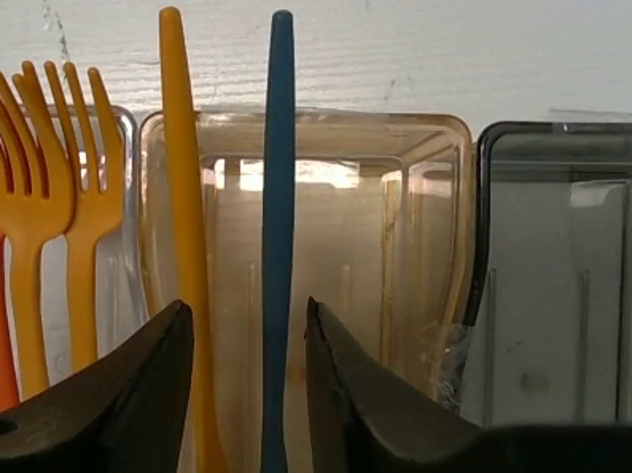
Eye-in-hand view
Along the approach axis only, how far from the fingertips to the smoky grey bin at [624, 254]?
~0.051 metres
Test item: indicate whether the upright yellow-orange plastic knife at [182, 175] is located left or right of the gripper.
left
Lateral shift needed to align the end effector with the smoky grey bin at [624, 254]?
0.126 metres right
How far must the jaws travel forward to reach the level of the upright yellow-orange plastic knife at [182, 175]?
~0.027 metres
